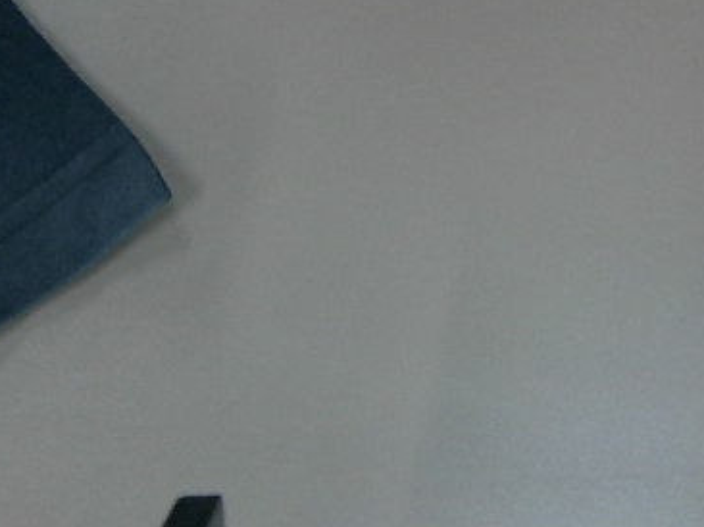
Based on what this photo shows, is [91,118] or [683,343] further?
[683,343]

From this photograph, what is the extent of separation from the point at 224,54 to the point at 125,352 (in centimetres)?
9.4

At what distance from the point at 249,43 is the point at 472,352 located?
11.9 centimetres

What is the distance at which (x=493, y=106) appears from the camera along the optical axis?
0.290 metres

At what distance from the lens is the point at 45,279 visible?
0.252 meters

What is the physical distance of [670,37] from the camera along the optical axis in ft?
1.011

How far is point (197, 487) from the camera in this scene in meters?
0.257

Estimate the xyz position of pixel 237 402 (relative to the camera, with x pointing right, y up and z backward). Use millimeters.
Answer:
(-32, -40, -261)

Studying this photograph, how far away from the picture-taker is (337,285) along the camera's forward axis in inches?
10.68

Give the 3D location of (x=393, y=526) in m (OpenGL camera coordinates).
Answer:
(0.012, -0.076, -0.266)

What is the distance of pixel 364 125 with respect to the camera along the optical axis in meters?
0.280

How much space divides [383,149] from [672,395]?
0.403 feet

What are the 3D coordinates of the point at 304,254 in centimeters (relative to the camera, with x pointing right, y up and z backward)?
(-1.4, 0.3, -27.0)

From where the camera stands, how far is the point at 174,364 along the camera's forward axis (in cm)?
25.9

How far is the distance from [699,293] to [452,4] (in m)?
0.128

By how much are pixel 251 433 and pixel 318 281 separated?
0.048 metres

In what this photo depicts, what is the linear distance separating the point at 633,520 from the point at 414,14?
0.176m

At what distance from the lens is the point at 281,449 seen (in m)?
0.262

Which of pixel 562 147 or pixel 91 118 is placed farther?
pixel 562 147

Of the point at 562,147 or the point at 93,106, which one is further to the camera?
the point at 562,147

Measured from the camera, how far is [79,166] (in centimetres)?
25.5
